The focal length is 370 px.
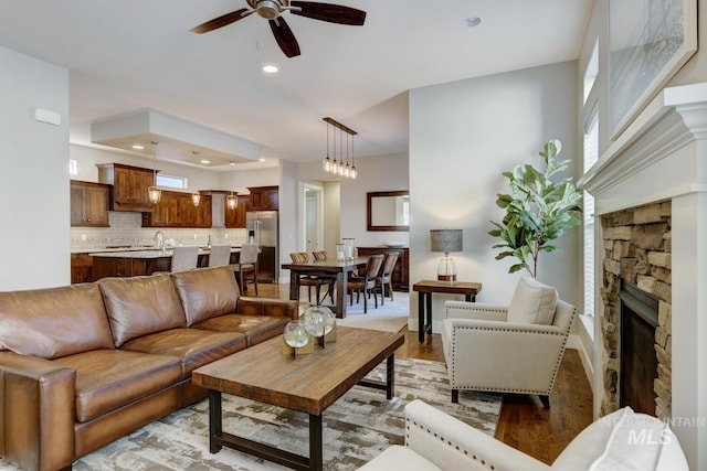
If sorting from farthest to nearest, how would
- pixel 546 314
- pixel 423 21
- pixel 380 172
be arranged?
1. pixel 380 172
2. pixel 423 21
3. pixel 546 314

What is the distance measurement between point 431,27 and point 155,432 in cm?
365

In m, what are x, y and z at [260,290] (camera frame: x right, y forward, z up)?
(-2.03, 8.14, -1.20)

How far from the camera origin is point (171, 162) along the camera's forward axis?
30.4 ft

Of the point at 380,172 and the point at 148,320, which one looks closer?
the point at 148,320

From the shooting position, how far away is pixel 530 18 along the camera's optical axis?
3117 millimetres

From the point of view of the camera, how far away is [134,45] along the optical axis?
3.51 metres

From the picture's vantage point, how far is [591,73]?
3.34 meters

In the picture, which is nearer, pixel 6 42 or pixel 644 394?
pixel 644 394

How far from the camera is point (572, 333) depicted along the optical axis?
13.0 feet

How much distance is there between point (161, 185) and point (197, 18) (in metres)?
6.92

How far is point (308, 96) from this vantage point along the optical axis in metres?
4.86

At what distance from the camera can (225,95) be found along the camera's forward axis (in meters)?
4.77

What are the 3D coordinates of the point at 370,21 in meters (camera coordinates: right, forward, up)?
(0.14, 3.12, 1.79)

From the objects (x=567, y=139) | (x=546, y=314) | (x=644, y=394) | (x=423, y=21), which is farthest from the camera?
(x=567, y=139)

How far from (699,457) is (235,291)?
349 centimetres

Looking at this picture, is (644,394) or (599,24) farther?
(599,24)

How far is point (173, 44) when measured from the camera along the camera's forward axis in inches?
137

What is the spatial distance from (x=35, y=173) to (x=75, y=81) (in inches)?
49.4

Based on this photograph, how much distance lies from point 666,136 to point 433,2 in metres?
2.39

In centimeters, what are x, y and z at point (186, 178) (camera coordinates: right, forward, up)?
(-436, 973, 150)

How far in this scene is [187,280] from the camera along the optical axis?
333cm

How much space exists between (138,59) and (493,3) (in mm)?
3374
